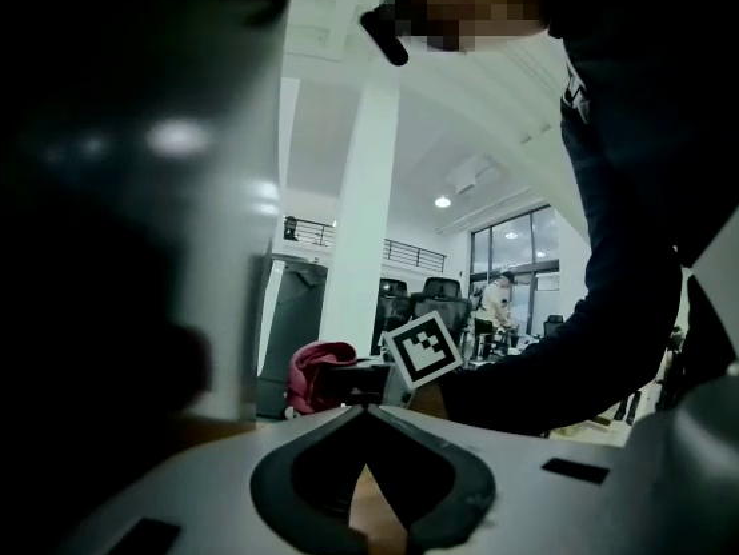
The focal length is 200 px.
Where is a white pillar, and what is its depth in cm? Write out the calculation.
Location: (364, 196)
Endpoints: (338, 212), (386, 219)
Span in pixels = sqrt((386 - 338)^2 + (219 - 212)^2) = 49 px
Actual span ≈ 21.9 cm
Distance from the camera = focal length * actual span / span in pixels = 200 * 21.9 / 49 = 89.4 cm
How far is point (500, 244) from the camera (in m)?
5.369
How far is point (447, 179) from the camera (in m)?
4.793
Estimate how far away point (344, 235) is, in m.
0.832
